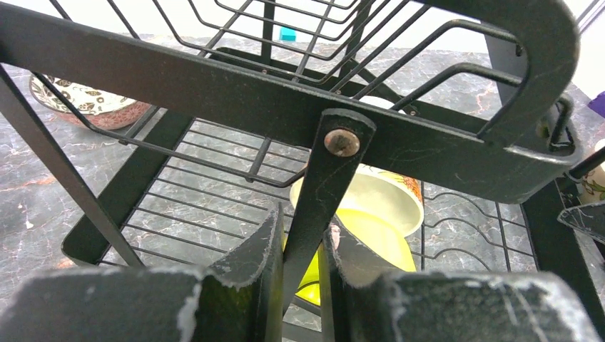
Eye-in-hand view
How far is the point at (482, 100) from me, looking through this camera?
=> 52.2 cm
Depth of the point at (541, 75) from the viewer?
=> 6.7 cm
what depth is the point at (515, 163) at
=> 8.3 cm
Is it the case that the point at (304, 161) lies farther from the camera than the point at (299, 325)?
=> yes
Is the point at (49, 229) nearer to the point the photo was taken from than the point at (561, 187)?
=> yes
